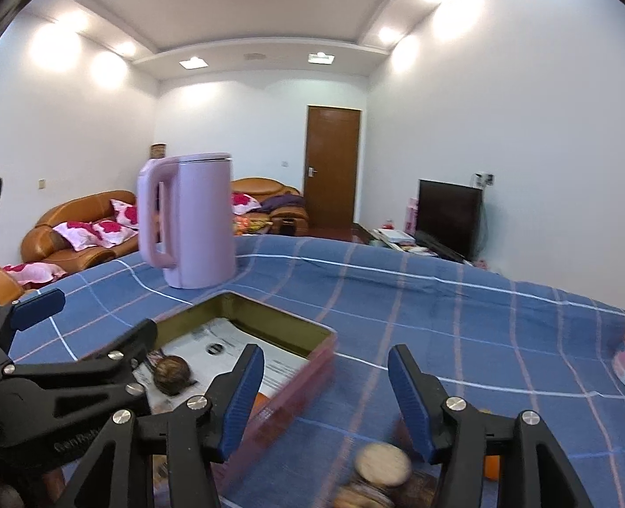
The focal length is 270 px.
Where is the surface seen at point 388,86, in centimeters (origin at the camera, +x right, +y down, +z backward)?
(95.9, -222.5, -296.7)

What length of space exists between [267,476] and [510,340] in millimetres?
332

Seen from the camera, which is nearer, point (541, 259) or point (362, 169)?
point (541, 259)

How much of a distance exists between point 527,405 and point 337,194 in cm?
434.7

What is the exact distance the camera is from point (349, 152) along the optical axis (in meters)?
4.19

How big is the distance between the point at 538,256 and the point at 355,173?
3.58 m

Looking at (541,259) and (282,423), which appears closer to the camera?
(282,423)

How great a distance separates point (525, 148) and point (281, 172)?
3573 millimetres

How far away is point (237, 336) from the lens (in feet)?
0.93

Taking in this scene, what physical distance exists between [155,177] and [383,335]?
0.36 meters

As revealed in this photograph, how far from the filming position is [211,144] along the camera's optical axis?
12.764ft

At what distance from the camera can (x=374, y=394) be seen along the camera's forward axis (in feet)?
0.69

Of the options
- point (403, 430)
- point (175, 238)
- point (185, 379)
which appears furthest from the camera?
point (175, 238)

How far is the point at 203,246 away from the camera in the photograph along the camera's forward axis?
40.0 centimetres

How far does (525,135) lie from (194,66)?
441.2cm

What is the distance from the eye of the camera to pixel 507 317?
0.979ft

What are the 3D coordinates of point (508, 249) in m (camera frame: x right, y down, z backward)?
(1.087, -0.051, -1.227)

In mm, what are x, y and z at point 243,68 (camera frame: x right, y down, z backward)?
(-1150, -3055, -3581)

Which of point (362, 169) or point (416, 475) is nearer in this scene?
point (416, 475)

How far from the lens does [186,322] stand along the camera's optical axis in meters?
0.25

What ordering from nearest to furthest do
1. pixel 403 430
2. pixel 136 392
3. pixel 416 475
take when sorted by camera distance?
pixel 136 392, pixel 416 475, pixel 403 430

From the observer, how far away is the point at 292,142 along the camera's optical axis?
13.248 ft

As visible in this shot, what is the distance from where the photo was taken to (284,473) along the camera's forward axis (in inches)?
5.25
